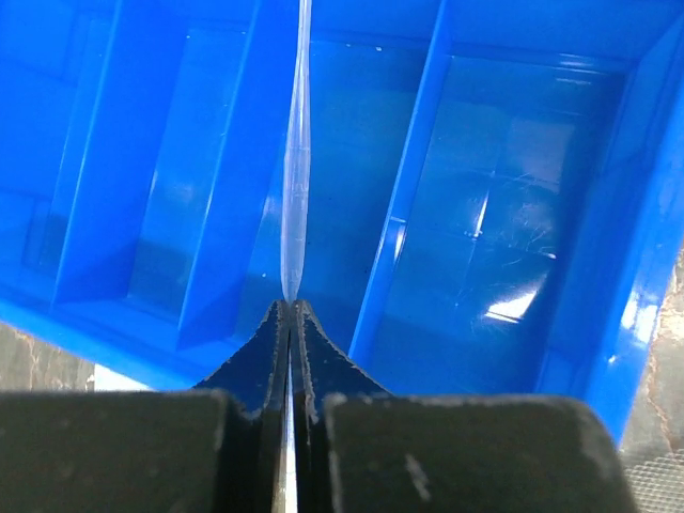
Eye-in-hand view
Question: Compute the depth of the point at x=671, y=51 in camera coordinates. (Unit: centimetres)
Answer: 17.0 centimetres.

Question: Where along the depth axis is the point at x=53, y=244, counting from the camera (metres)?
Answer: 0.306 metres.

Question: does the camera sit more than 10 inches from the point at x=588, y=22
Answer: No.

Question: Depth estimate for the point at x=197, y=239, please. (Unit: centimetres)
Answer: 27.9 centimetres.

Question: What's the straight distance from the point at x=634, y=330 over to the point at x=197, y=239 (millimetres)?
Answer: 223 millimetres.

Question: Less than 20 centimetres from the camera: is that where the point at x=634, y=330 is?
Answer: Yes.

